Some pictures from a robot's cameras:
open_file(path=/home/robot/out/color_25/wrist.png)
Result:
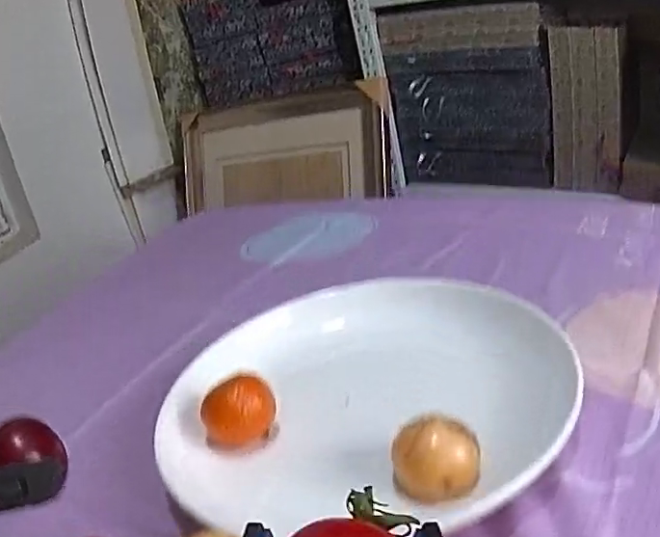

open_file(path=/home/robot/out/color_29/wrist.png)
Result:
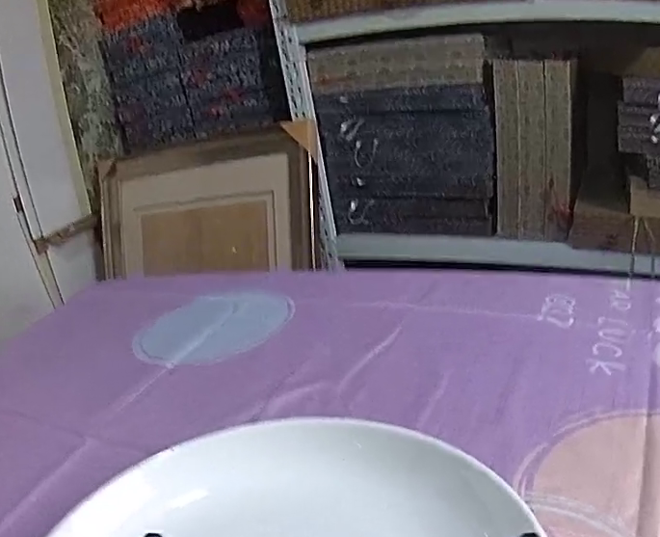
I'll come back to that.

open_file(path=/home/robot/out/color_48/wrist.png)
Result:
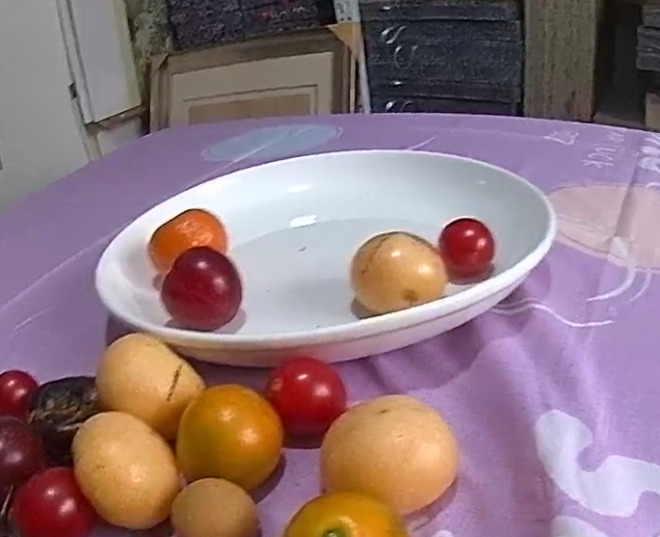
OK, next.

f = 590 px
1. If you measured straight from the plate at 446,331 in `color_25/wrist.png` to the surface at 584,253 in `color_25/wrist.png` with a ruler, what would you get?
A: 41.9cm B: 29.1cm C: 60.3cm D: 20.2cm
D
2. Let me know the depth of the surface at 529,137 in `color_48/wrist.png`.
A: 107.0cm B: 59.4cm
B
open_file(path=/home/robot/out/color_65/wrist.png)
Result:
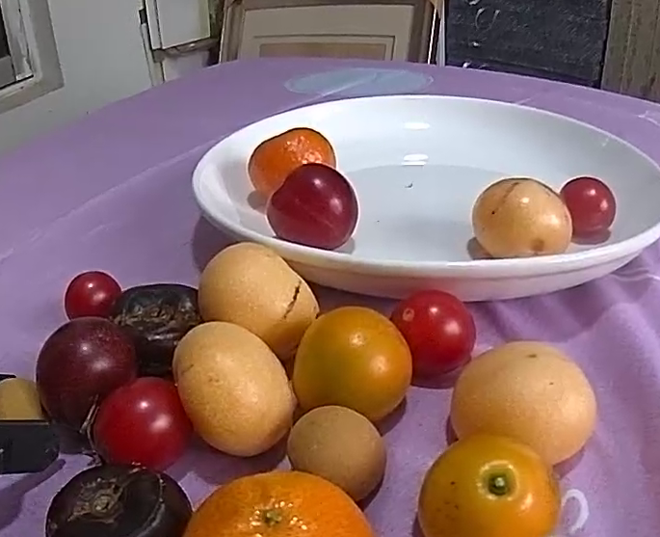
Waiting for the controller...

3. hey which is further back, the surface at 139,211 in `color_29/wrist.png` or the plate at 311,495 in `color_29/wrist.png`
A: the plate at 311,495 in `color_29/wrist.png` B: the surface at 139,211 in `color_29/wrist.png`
B
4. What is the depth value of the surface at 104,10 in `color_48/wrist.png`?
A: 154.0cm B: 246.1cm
A
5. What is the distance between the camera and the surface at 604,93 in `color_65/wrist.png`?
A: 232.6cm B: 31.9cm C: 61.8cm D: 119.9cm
C
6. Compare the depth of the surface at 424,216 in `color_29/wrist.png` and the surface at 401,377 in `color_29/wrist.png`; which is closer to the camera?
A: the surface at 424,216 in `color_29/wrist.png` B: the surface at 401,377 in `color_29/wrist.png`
B
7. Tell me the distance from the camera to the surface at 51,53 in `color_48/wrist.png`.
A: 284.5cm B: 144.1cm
B
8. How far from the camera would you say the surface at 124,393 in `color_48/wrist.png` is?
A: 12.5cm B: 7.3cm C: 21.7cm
C
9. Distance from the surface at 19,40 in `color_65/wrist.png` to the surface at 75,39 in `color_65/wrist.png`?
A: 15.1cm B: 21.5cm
A
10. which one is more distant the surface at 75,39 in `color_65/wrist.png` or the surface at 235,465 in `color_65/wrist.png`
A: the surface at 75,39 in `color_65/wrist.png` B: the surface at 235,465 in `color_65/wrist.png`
A
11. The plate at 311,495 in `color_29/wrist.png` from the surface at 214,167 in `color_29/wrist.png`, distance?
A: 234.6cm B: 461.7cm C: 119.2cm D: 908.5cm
C
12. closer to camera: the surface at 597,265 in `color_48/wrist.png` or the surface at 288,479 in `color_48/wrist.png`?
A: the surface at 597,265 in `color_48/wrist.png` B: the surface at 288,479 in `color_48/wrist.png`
B
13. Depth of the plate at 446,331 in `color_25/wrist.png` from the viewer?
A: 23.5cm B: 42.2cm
B
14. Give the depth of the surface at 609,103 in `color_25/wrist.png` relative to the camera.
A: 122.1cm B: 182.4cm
A
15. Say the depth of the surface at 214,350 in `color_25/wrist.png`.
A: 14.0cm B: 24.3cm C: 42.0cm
C
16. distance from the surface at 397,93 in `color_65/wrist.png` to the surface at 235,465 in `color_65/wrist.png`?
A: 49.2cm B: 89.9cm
A
